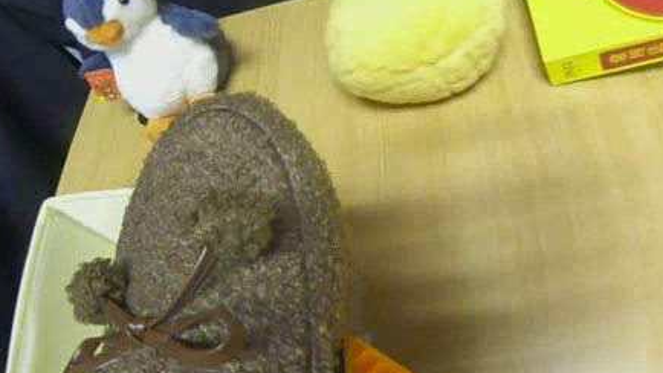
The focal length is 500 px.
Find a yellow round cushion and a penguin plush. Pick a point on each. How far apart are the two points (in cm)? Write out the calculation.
Yellow round cushion: pixel (416, 20), depth ≈ 39.8 cm
Penguin plush: pixel (136, 40), depth ≈ 48.8 cm
Gap across the image ≈ 27.0 cm
Depth gap = 48.8 − 39.8 = 9.0 cm
Distance = √(gap across the image² + depth gap²) = √(27.0² + 9.0²) = 28.5 cm
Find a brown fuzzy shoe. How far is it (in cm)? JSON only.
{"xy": [220, 269], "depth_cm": 12.8}
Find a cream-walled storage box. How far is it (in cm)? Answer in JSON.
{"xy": [46, 330], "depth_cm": 31.4}
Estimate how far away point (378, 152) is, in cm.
47.2
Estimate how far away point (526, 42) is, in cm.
47.2
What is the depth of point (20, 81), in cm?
81.9
